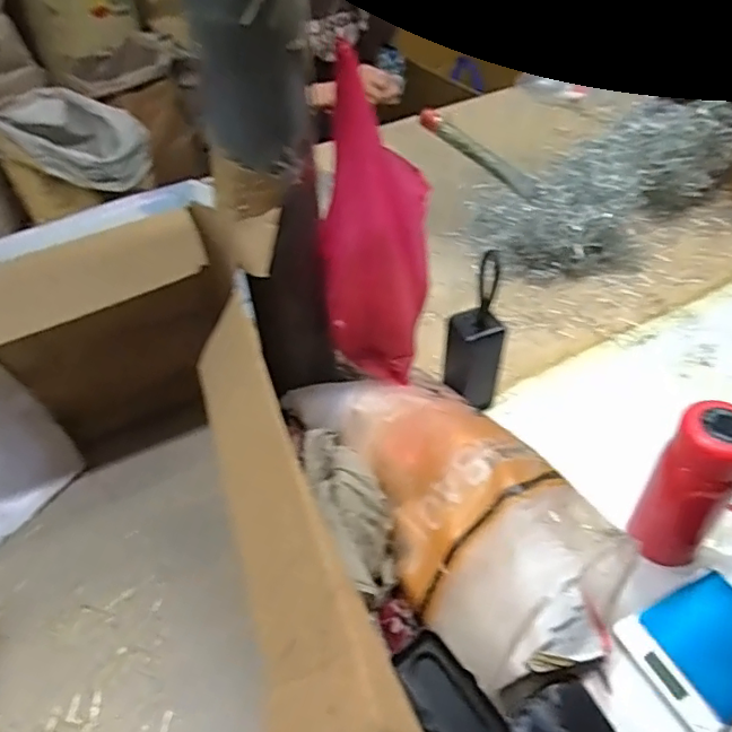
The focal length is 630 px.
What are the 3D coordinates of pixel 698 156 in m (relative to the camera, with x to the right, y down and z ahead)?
(0.529, -0.334, 1.004)

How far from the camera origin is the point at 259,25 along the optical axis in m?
0.46

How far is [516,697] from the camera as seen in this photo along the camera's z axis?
1.757 ft

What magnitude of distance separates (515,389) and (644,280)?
314mm

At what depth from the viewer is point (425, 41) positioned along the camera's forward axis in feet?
6.30

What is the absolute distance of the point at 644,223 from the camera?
1.03 m

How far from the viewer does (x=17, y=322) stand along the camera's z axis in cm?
57.1

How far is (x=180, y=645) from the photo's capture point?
0.58 meters

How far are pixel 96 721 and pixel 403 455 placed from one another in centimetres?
35.6

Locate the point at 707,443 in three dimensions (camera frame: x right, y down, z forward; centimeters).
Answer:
(28.4, 6.4, 52.5)

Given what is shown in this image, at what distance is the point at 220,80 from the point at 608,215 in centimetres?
61.6

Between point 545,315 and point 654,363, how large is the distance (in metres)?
0.16

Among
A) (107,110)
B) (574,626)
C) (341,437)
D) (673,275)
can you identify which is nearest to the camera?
(574,626)

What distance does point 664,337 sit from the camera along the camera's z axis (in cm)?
86.6

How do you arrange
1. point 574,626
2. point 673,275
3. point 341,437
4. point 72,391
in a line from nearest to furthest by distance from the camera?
1. point 574,626
2. point 341,437
3. point 72,391
4. point 673,275

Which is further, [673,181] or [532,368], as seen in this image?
[673,181]

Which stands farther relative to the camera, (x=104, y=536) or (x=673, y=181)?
(x=673, y=181)

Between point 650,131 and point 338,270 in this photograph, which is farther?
point 650,131

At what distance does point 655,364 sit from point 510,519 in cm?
44.0

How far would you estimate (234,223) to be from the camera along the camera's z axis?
0.56 meters

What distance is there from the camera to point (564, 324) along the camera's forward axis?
0.89 metres

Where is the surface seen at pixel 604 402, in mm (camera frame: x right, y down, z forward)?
(304, 47, 802)

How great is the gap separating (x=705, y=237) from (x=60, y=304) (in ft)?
3.21
